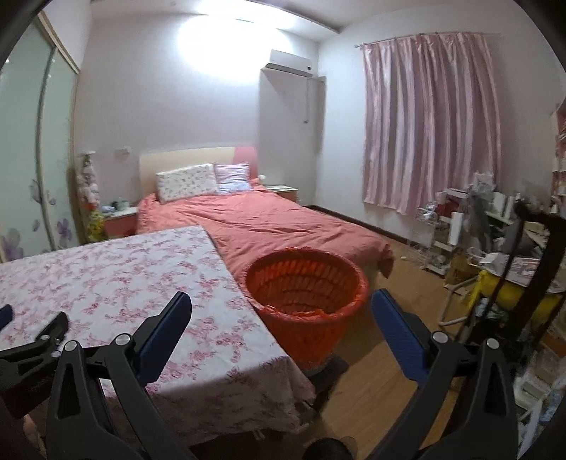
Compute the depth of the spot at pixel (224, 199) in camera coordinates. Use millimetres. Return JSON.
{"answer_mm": 2228}
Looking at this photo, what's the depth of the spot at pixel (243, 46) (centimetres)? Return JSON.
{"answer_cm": 215.7}
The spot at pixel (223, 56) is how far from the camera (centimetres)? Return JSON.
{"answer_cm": 209.2}
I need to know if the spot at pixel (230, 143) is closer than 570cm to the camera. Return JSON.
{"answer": true}
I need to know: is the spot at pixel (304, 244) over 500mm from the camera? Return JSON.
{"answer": true}
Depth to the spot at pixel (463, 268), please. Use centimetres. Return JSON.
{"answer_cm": 138.1}
